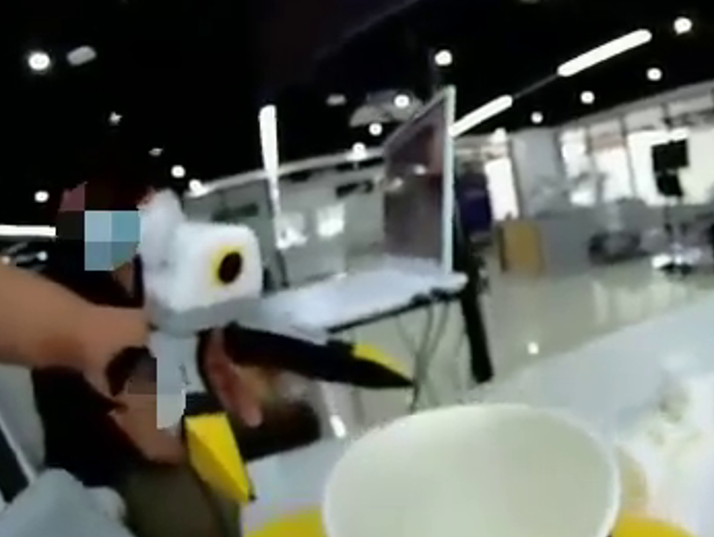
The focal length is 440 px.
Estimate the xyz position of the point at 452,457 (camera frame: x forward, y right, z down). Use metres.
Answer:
(0.100, 0.023, 0.047)

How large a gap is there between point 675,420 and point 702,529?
4.05 inches

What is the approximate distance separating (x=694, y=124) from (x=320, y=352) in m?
5.996

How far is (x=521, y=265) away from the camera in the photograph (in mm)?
5161

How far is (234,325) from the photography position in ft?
1.020

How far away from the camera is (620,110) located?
4.663 meters

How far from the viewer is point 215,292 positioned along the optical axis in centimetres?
27.9

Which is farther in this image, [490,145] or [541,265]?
[490,145]

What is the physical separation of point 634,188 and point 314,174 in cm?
426.2

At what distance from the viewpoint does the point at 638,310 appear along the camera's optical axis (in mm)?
2981

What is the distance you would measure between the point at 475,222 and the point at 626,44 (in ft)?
9.947

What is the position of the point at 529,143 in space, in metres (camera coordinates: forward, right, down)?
(5.255, 2.169, -1.698)

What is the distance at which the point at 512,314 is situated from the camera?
3828 mm

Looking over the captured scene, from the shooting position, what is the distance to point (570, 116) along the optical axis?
498.6 cm

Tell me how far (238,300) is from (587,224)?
5.394 meters

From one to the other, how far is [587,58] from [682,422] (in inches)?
190.59

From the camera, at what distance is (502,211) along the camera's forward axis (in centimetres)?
548.9

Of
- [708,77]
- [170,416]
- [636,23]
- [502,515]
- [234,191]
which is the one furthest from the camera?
[234,191]

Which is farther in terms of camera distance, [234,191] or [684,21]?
[234,191]

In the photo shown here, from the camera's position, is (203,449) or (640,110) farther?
(640,110)

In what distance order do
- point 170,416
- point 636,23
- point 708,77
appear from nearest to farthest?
1. point 170,416
2. point 636,23
3. point 708,77

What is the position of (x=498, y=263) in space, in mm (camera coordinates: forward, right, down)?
(5580, 1864, -85)

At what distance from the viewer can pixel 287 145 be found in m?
6.017
